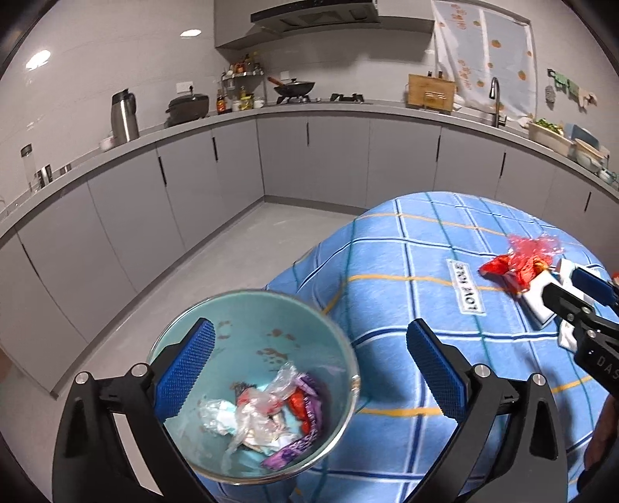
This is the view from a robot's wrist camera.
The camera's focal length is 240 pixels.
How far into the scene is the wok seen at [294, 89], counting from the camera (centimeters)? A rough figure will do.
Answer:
I'd estimate 145 centimeters.
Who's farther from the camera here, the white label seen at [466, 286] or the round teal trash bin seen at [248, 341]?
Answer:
the round teal trash bin
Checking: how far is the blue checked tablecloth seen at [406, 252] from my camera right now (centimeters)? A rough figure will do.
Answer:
About 31 centimeters from the camera.
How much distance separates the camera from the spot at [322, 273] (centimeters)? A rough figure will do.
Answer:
That's 36 centimeters.
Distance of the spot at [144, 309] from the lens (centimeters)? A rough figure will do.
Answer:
Depth: 101 centimeters.
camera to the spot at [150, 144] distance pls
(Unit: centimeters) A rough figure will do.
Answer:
About 86 centimeters from the camera.
